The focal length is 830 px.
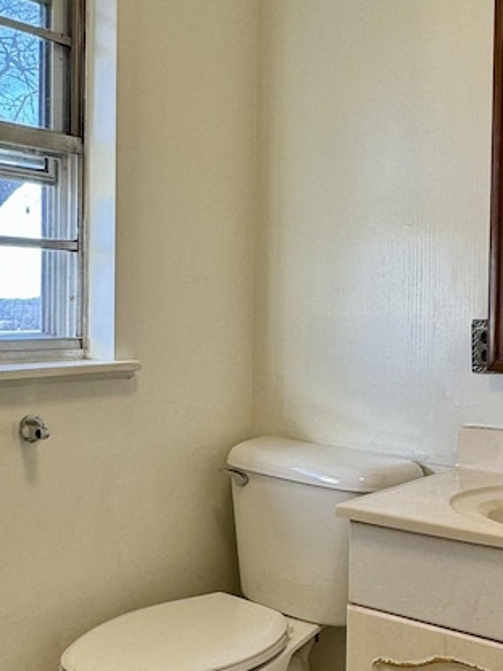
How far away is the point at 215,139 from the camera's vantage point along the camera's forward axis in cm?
207

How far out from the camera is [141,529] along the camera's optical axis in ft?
6.32

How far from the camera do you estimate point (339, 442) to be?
203cm

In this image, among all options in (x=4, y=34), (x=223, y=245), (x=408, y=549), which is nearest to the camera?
(x=408, y=549)

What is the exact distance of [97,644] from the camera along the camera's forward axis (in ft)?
5.34

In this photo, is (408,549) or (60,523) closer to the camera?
(408,549)

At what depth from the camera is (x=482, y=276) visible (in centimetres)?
176

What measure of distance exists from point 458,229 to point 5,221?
3.16 feet

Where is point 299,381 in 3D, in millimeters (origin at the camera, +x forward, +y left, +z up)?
(2110, -124, -117)

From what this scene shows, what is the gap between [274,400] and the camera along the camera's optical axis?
2.16 m

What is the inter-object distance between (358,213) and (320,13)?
51cm

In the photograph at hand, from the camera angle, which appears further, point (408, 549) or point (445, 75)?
point (445, 75)

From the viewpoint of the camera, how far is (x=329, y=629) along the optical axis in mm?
2010

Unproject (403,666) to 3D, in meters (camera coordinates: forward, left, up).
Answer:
(1.39, -0.26, -0.57)

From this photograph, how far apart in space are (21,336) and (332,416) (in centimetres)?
75

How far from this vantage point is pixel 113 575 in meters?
1.87

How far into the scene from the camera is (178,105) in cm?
198

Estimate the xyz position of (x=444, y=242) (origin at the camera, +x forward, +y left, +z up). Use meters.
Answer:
(1.82, -0.43, 0.21)

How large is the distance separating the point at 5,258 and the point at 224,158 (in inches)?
24.6

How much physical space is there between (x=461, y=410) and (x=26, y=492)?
934 millimetres

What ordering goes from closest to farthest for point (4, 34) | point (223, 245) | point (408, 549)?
point (408, 549)
point (4, 34)
point (223, 245)

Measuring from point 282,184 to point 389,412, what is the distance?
65cm

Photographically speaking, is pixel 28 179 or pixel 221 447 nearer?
pixel 28 179
